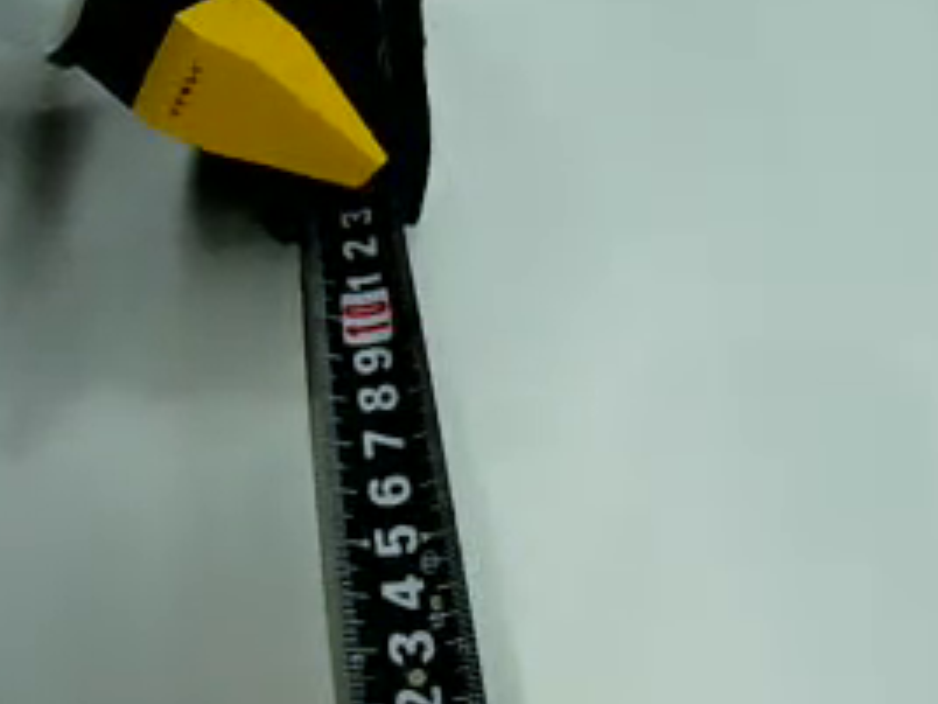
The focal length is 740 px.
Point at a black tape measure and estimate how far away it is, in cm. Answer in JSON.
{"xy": [407, 656], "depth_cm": 11.4}
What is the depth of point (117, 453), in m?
0.16
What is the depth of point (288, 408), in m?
0.17
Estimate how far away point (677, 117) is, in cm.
20.0
